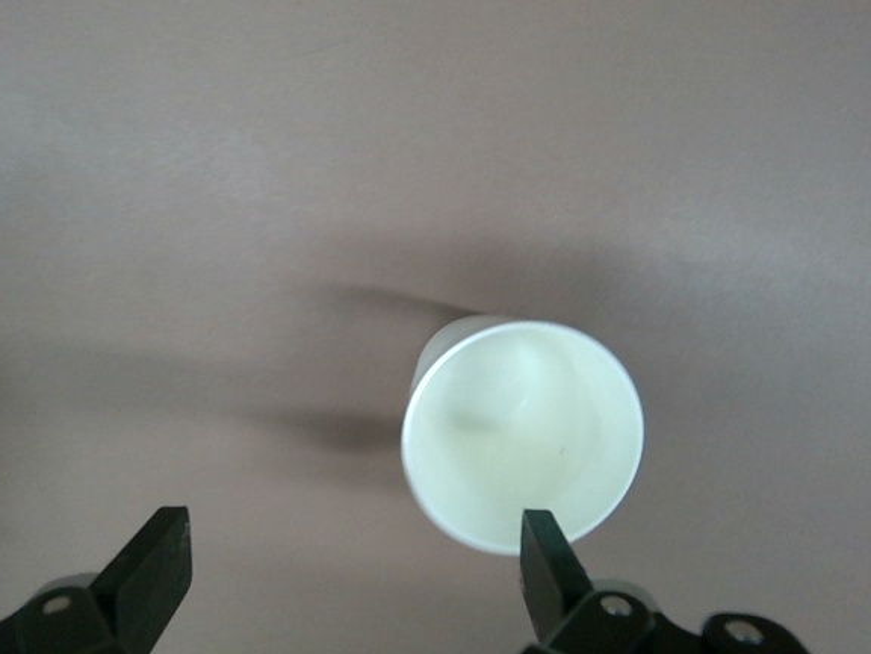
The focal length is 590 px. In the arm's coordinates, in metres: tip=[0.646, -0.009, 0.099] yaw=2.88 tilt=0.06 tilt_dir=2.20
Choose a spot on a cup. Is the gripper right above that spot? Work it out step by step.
Cup: at (523, 420)
Spot straight below the gripper: (359, 428)
Error right in the image ≈ 0.073 m
Error up in the image ≈ 0.006 m
Image right, in the arm's axes = (cos(yaw), sin(yaw)) = (cos(2.88), sin(2.88)) = (-0.966, 0.259)
Image up, in the arm's axes = (-sin(yaw), cos(yaw)) = (-0.259, -0.966)
Move = error right * image right + error up * image up = 0.073 * (-0.966, 0.259) + 0.006 * (-0.259, -0.966) = (-0.072, 0.013) m
Target = tip + move = (0.646, -0.009) + (-0.072, 0.013) = (0.574, 0.004) m
Length of the move = sqrt((-0.072)^2 + 0.013^2) = 0.073 m
Lined up (within 0.02 m)? 0.073 >= 0.02, so no
